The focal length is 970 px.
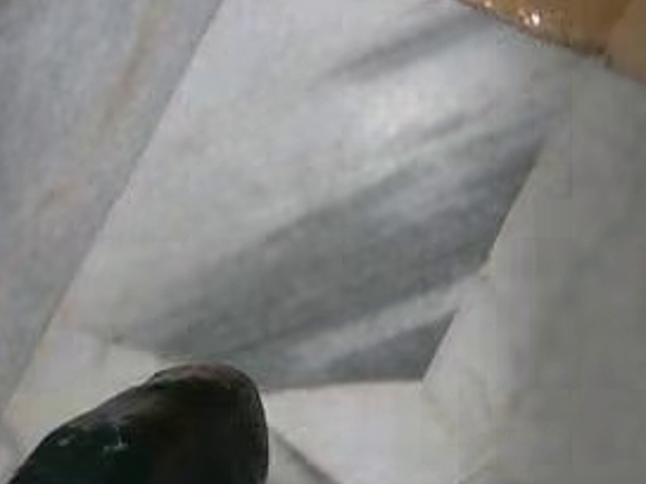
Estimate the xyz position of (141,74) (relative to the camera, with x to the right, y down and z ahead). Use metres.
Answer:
(-0.135, -0.125, 0.793)

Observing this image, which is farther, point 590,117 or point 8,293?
point 8,293

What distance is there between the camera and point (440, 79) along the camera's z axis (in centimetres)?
69.1

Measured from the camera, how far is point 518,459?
615mm

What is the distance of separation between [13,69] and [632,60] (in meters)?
0.499

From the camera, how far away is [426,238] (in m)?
0.676

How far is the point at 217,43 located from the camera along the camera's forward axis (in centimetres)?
76.7

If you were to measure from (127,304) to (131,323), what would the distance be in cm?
1.5

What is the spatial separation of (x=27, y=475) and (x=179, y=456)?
12mm

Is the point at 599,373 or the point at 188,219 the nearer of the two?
the point at 599,373

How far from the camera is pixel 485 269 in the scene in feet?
2.145

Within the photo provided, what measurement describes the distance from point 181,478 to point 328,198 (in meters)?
0.633

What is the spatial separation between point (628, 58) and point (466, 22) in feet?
0.398

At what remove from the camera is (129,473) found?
73 millimetres

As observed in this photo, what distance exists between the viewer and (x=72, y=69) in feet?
2.705

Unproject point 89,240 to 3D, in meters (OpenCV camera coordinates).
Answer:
(-0.173, 0.002, 0.778)

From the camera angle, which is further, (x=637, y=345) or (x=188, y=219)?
(x=188, y=219)

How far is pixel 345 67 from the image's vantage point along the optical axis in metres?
0.723

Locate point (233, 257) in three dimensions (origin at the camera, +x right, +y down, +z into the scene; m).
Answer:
(-0.063, 0.013, 0.728)

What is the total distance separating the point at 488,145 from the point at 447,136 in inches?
1.19

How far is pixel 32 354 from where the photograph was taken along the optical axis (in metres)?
0.776
